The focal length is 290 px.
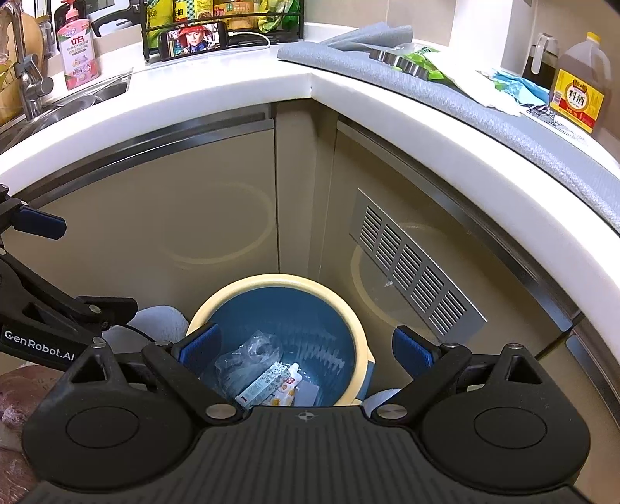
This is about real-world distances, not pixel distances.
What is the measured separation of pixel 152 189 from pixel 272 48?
436 millimetres

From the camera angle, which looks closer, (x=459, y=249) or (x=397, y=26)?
(x=459, y=249)

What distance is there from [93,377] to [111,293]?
0.41 metres

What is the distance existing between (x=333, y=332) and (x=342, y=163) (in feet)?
0.96

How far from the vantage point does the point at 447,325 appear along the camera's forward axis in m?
0.29

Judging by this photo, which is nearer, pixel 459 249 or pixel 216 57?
pixel 459 249

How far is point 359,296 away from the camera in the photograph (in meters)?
0.47

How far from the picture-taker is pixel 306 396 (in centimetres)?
59.0

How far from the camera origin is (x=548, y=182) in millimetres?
164

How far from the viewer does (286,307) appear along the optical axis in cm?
53.9

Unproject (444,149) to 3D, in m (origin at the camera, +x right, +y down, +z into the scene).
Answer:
(0.111, -0.087, 0.203)

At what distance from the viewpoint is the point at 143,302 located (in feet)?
1.45

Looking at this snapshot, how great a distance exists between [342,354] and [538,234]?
1.305 feet

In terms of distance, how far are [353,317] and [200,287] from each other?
0.27 metres

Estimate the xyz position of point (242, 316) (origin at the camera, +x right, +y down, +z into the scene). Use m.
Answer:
(-0.120, 0.110, 0.526)

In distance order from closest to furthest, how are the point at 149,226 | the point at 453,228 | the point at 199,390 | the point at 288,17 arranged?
the point at 199,390 → the point at 453,228 → the point at 149,226 → the point at 288,17

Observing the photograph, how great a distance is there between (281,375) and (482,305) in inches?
19.19

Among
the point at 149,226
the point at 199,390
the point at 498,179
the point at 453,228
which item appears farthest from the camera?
the point at 149,226

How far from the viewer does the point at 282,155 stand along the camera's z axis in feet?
1.32

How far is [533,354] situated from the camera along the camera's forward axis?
0.19 metres

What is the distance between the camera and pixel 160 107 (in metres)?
0.26

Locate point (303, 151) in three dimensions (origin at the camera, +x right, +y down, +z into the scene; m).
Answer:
(-0.005, -0.161, 0.416)
